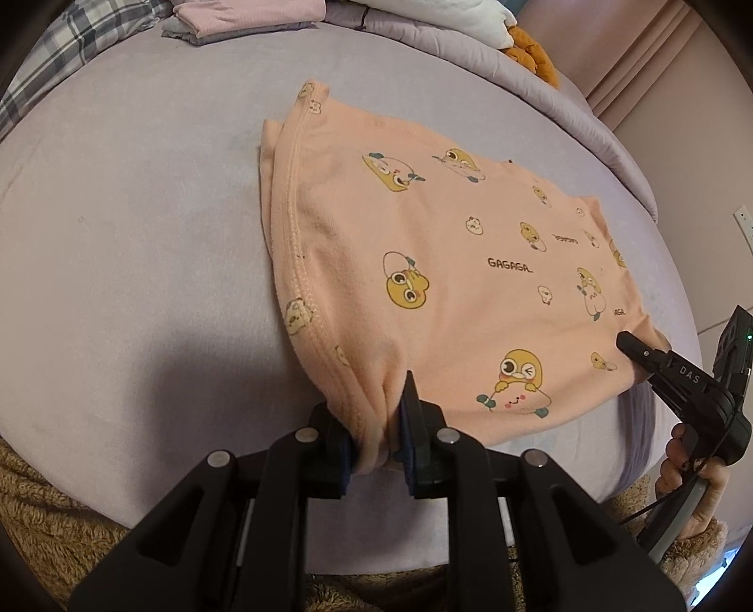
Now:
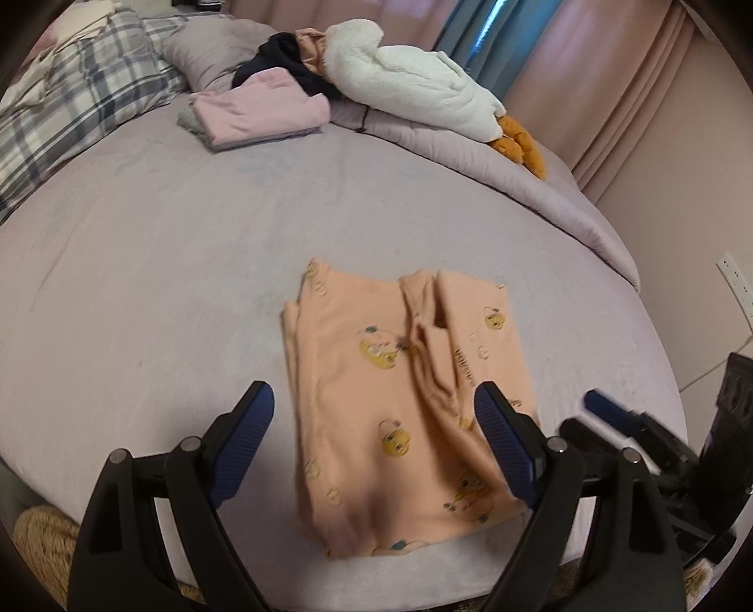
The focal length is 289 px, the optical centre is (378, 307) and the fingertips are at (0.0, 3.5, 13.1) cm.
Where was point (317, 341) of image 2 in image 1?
[303, 150]
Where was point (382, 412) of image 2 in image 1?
[391, 243]
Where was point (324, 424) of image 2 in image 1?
[310, 237]
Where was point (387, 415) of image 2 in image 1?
[396, 246]
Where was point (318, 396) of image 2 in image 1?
[301, 201]
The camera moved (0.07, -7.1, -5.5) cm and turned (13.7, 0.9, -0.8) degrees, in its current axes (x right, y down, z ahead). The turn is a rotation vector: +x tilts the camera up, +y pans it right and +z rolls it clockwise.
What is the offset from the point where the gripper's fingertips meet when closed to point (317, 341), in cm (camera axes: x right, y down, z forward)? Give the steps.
Same point in image 1: (303, 150)
Lens distortion: too large to triangulate
Estimated depth ≈ 21.4 cm
Right of the camera = (x − centre x) × depth / focal length = (317 − 378) × 21.4 / 289 = -4.5 cm
Down from the camera = (y − centre y) × depth / focal length = (341 − 307) × 21.4 / 289 = 2.5 cm
From the fingertips = (right, down, depth) − fingertips = (-4.5, 2.5, 21.4) − (0.0, 3.5, 13.1) = (-4.5, -1.0, 8.3) cm
Between the fingers? no
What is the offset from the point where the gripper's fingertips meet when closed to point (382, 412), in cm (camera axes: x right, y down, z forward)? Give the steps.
Same point in image 1: (391, 243)
Lens distortion: small
With the camera's turn undone = (391, 243) rotated by (-13.7, -0.9, 0.8) degrees = (387, 313)
Parallax in y = 313 − 412 = -99 px
Pixels from centre = 313 − 307 = 6 px
Depth = (focal length × move down − pixels from centre × move ahead) / parallax = (289 × (-7.1) − 6 × (-5.5)) / (-99) = (-2051.9 − (-33)) / (-99) = -2018.9 / (-99) = 20.4 cm
Right of the camera ≈ 0.3 cm
Down from the camera ≈ 7.8 cm
From the fingertips = (right, down, depth) − fingertips = (0.3, 7.8, 20.4) − (0.0, 3.5, 13.1) = (0.3, 4.3, 7.3) cm
Between the fingers? no
